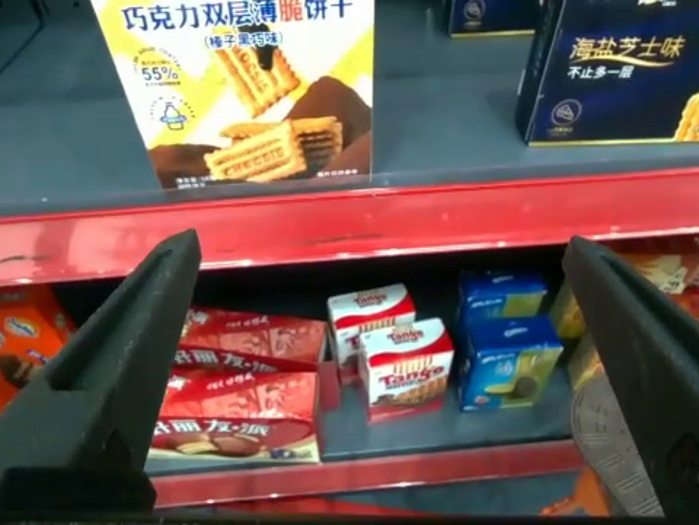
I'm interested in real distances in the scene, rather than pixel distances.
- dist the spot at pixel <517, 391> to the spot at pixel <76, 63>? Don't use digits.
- Fifty-six centimetres
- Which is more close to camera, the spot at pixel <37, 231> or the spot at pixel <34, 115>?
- The spot at pixel <37, 231>
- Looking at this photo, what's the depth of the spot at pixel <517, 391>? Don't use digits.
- Fifty-eight centimetres
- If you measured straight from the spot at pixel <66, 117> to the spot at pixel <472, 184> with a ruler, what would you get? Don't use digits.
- Twenty-eight centimetres
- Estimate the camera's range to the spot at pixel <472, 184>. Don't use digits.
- Twenty-seven centimetres
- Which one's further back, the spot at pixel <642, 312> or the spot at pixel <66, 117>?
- The spot at pixel <66, 117>
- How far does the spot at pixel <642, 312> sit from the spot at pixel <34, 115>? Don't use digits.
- Thirty-eight centimetres
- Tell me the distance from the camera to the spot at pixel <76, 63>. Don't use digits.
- Thirty-eight centimetres
